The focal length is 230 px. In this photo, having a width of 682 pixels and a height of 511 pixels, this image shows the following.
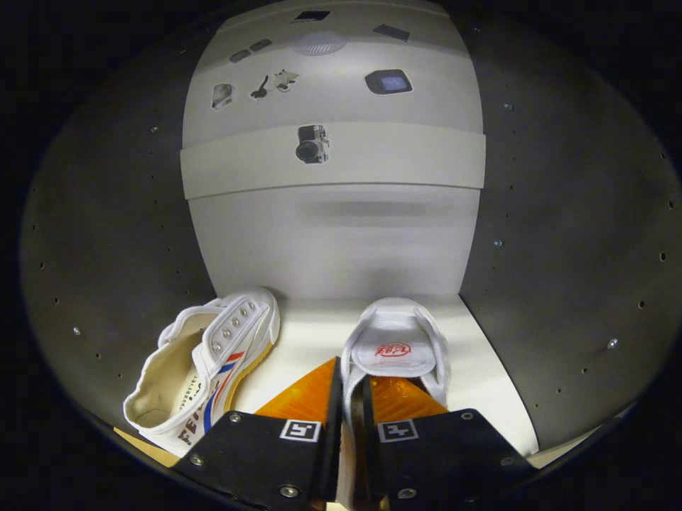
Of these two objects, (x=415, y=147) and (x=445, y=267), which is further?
(x=445, y=267)

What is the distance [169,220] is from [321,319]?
218mm

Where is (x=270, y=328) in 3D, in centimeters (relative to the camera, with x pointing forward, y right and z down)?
(21.1, -7.0, 8.2)

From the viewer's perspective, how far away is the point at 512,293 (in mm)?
162

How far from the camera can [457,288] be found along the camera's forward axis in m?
0.27

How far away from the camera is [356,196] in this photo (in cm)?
22.5

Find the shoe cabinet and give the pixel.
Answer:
(566,234)

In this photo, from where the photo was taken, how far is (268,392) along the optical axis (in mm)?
162

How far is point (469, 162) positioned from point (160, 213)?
12.93 inches

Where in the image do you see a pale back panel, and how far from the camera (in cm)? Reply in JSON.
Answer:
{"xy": [332, 241], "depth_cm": 24.8}

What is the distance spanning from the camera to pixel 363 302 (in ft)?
0.92

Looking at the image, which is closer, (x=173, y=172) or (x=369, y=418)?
(x=369, y=418)

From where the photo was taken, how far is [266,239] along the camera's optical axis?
25.0cm

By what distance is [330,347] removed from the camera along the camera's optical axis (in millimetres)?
214

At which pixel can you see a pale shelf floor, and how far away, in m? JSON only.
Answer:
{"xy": [310, 333], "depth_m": 0.236}

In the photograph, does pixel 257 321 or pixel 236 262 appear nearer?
pixel 257 321

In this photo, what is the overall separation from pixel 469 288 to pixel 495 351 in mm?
99

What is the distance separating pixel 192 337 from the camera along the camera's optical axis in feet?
0.46

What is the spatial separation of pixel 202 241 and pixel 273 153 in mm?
148

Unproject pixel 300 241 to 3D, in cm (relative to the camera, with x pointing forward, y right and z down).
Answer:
(25.0, -4.4, -1.7)
